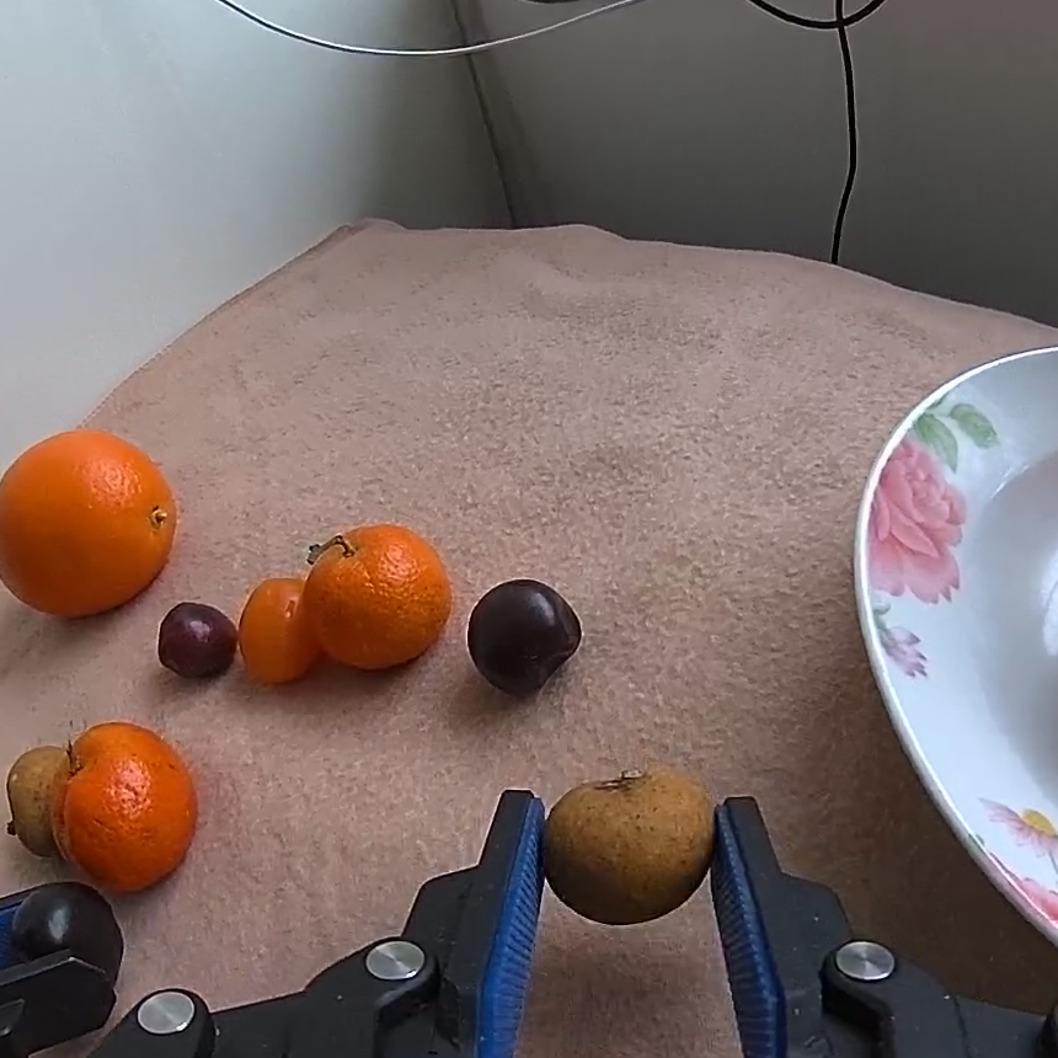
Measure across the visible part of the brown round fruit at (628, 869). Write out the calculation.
True size ~ 2.4 cm
Opposite edges: (628, 770), (628, 925)
Size in the image = 925 - 770 = 155 px
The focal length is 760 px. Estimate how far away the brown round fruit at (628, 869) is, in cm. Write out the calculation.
Depth = focal length * true size / size in the image = 760 * 2.4 / 155 = 11.8 cm
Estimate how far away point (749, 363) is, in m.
0.238
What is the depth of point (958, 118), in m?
0.294
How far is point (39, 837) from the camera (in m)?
0.152
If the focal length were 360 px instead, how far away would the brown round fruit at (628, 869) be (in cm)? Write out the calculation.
Depth = focal length * true size / size in the image = 360 * 2.4 / 155 = 5.6 cm
